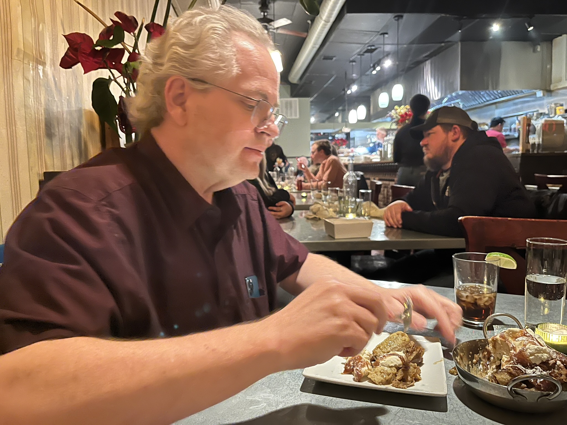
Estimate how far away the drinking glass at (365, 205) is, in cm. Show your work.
Opposite edges: (365, 189), (365, 218)
Actual size ≈ 19.0 cm
Size in pixels = 218 - 189 = 29 px
Focal length ≈ 400 px
Depth = focal length × actual size / size in pixels = 400 × 19.0 / 29 = 262.1 cm
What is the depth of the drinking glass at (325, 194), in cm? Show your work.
Opposite edges: (327, 181), (324, 204)
Actual size ≈ 17.9 cm
Size in pixels = √((327 - 324)² + (204 - 181)²) = 23 px
Depth = focal length × actual size / size in pixels = 400 × 17.9 / 23 = 311.3 cm
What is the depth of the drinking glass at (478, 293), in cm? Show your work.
Opposite edges: (476, 252), (476, 326)
Actual size ≈ 17.1 cm
Size in pixels = 326 - 252 = 74 px
Depth = focal length × actual size / size in pixels = 400 × 17.1 / 74 = 92.4 cm
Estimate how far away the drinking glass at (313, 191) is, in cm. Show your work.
Opposite edges: (313, 180), (313, 202)
Actual size ≈ 29.3 cm
Size in pixels = 202 - 180 = 22 px
Depth = focal length × actual size / size in pixels = 400 × 29.3 / 22 = 532.7 cm
